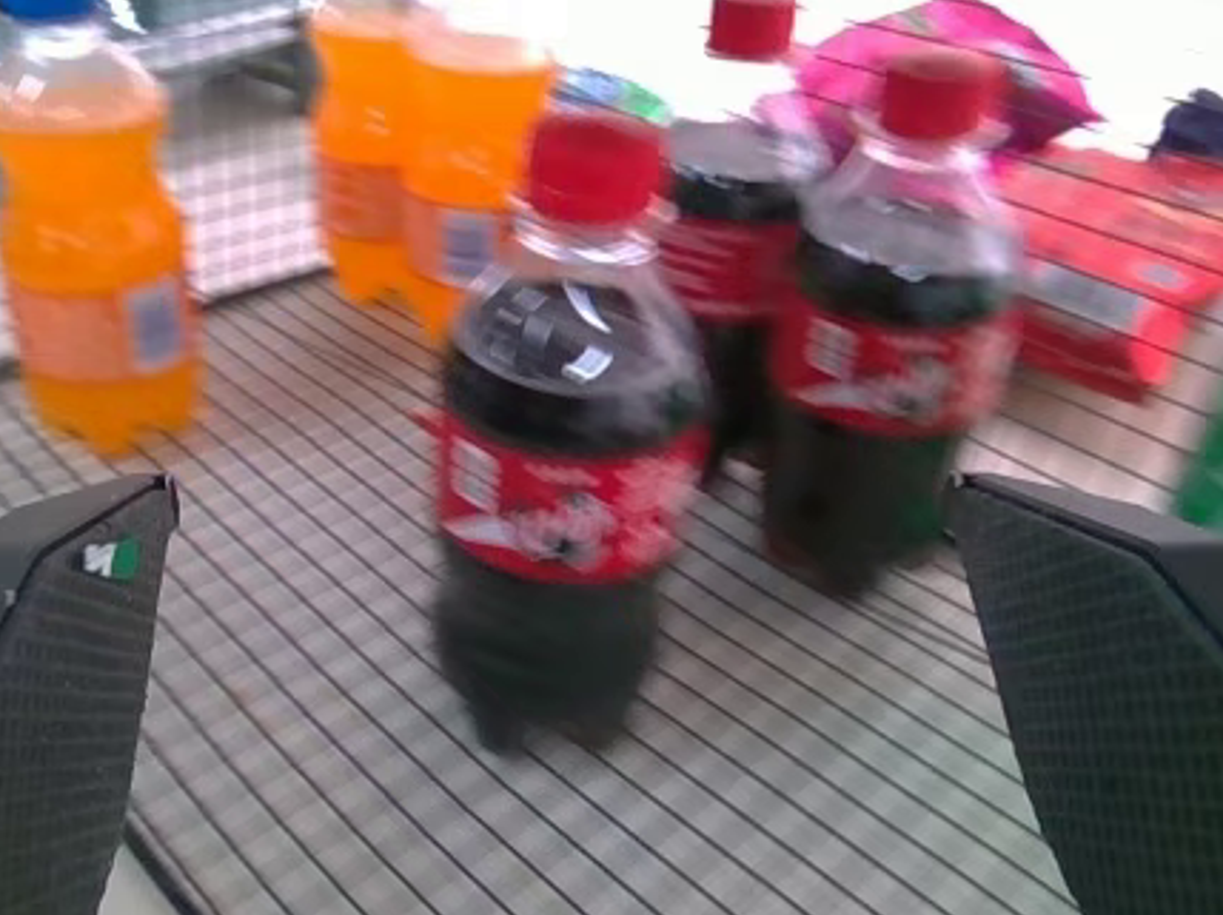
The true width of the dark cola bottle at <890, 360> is 6.3 centimetres.
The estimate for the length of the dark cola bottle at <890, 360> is 15.9 centimetres.
